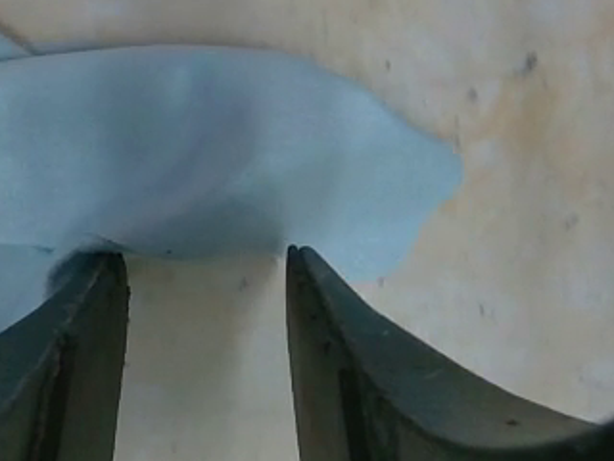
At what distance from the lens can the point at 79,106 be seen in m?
0.134

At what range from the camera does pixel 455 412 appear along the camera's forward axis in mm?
77

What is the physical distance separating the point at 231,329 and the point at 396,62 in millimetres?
67

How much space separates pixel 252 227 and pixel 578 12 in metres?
0.088

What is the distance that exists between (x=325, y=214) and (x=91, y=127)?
5.1 centimetres

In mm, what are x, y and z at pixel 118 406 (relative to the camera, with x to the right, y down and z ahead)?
(-37, 34, 145)

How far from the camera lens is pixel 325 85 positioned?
0.147 m

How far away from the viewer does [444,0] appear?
162 millimetres

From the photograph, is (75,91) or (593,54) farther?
(593,54)

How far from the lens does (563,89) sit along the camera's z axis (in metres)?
0.174

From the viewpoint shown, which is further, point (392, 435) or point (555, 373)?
point (555, 373)

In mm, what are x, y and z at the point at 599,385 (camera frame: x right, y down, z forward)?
(69, 36, 192)

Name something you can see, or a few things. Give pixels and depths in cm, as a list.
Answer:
- flat wiping cloth (118, 160): 13.9 cm

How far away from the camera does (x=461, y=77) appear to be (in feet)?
0.545

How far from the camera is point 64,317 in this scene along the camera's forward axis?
0.105 metres

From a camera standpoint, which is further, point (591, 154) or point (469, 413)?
point (591, 154)

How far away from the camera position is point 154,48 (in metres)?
0.139

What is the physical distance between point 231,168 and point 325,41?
35mm
